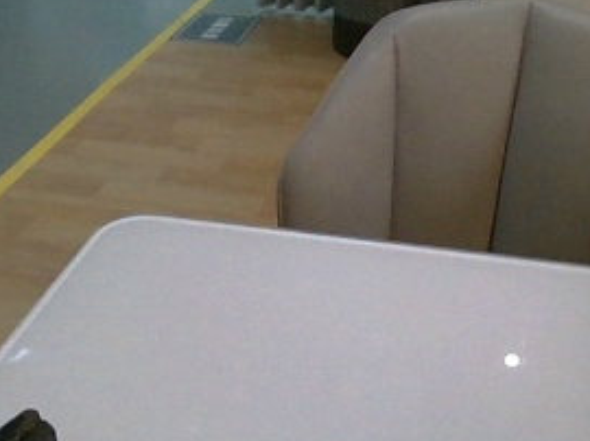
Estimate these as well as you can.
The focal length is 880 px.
Input: Tell which is farther away: point [149, 308] or point [274, 239].
Output: Point [274, 239].
Input: Which is further off, point [473, 195] or point [584, 402]?
Output: Point [473, 195].
Input: Is point [455, 426] nearer than 40 cm to the camera or not?
Output: No.
Input: is the camera less than 50 cm away from point [558, 232]
Output: No.
Input: Depth of point [481, 346] from the viewer?
Output: 69.2 cm.
